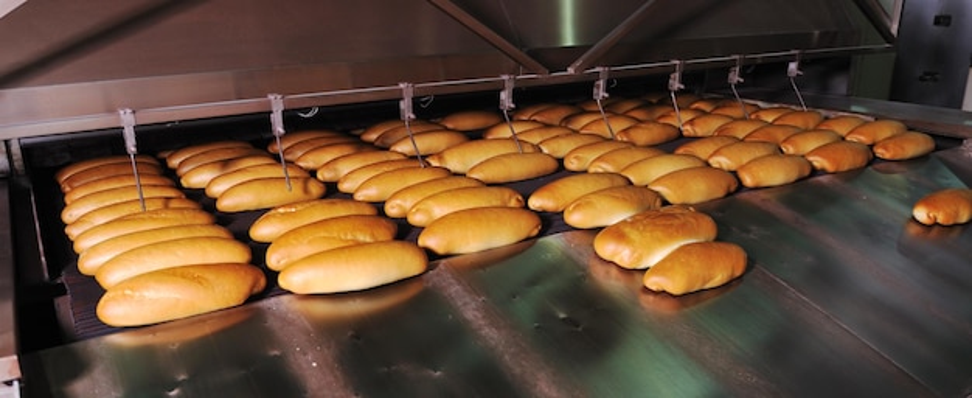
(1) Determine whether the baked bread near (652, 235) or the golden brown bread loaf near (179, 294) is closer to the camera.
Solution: The golden brown bread loaf.
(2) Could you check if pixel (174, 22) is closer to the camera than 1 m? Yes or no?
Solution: No.
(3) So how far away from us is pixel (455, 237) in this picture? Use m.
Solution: Approx. 1.56 m.
